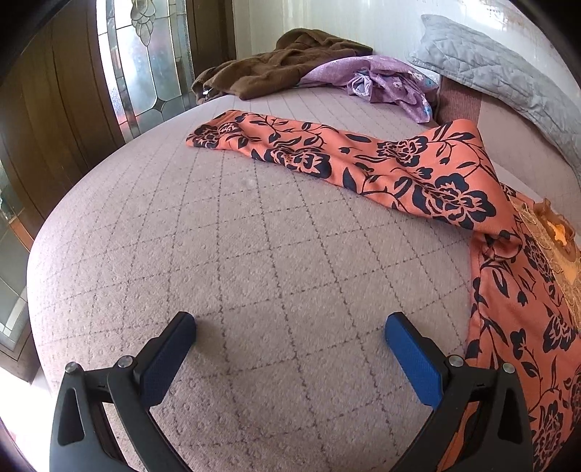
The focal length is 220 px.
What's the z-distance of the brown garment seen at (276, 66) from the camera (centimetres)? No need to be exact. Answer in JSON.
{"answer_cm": 41}
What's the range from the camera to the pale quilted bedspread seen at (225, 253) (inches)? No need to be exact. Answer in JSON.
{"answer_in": 6}
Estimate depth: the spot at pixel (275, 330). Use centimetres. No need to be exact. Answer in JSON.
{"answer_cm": 12}
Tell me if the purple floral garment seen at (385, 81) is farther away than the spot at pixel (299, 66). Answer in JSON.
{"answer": false}
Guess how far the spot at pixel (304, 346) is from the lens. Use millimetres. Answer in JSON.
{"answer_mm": 109}
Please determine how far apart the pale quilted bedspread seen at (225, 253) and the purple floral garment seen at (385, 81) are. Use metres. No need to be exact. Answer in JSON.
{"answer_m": 0.46}
